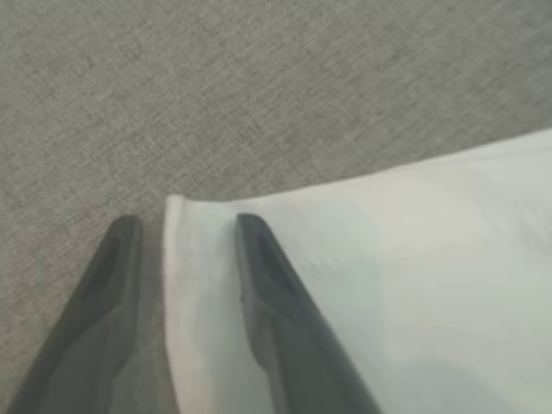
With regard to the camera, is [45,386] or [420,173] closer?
[45,386]

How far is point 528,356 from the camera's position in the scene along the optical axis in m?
0.094

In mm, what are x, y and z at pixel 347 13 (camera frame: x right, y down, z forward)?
(17, -47, 117)

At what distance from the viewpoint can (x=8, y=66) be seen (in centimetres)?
11.3

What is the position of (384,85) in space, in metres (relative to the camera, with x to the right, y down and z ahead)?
(0.024, -0.028, 0.111)

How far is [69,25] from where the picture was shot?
117 millimetres

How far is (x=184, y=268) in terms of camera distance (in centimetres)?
9.6

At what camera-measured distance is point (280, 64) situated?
11.3 cm

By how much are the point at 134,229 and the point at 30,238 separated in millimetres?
28

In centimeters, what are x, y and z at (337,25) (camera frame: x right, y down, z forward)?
(1.5, -4.4, 11.6)

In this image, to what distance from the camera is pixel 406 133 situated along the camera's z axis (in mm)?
108

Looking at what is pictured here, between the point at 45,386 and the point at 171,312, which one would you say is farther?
the point at 171,312

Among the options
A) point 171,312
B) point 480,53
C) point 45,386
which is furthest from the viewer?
point 480,53

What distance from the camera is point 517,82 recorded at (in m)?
0.112

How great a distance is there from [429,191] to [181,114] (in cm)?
5.6

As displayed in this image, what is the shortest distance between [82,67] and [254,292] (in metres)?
0.074

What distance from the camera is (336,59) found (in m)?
0.113

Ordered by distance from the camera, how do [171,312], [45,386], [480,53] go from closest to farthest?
[45,386] → [171,312] → [480,53]

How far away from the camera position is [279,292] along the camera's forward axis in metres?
0.080

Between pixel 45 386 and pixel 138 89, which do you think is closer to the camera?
pixel 45 386

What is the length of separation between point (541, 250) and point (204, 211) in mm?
66

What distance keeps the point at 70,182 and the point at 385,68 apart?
0.077 meters

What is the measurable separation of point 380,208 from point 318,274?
19 mm
